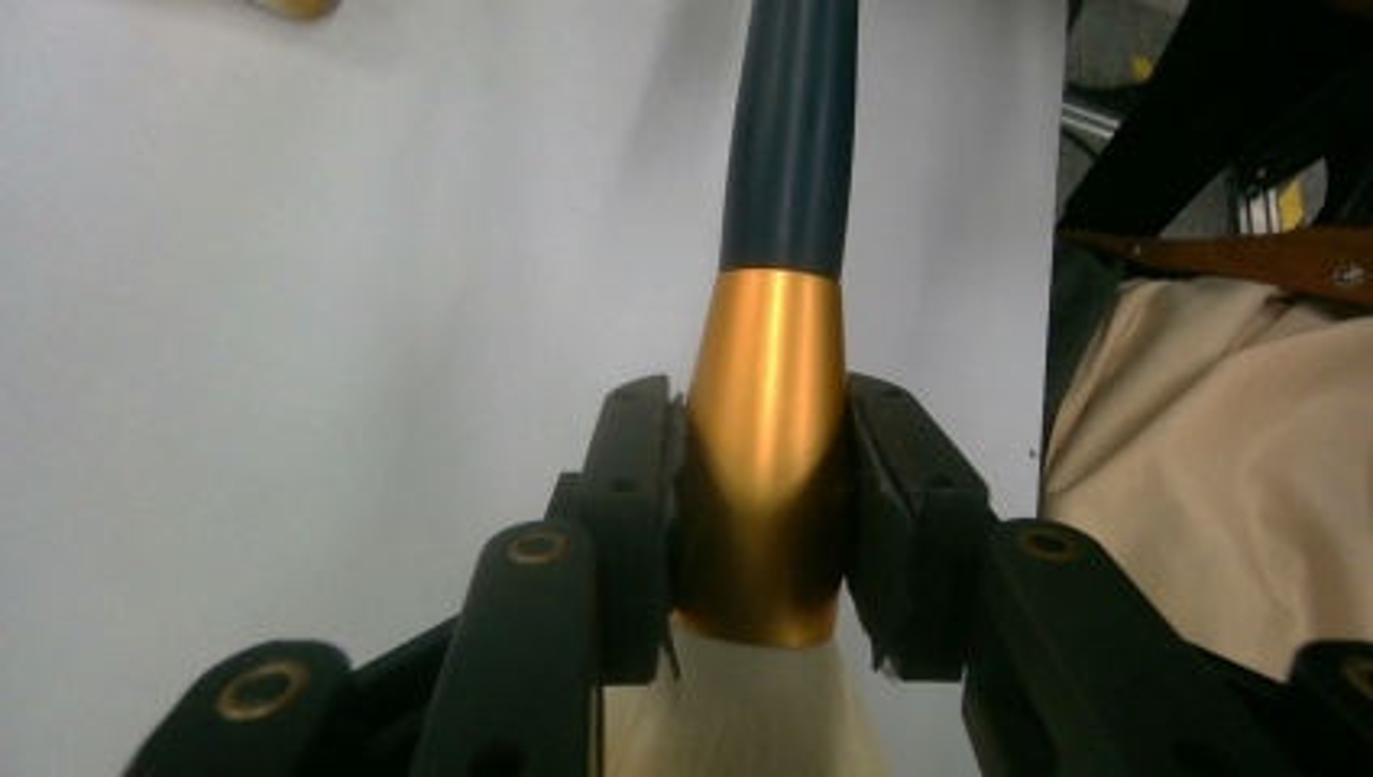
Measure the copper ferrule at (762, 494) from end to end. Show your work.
Real size ~ 4.2 cm
Opposite edges: (762, 270), (762, 642)
Size in pixels = 642 - 270 = 372 px
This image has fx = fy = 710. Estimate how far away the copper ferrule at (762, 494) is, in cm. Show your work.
Distance from the camera = focal length * real size / size in pixels = 710 * 4.2 / 372 = 8.0 cm
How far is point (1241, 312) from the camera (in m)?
0.291
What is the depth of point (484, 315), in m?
0.175
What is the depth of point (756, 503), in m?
0.077
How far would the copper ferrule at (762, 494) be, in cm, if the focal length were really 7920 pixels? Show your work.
Distance from the camera = focal length * real size / size in pixels = 7920 * 4.2 / 372 = 89.4 cm
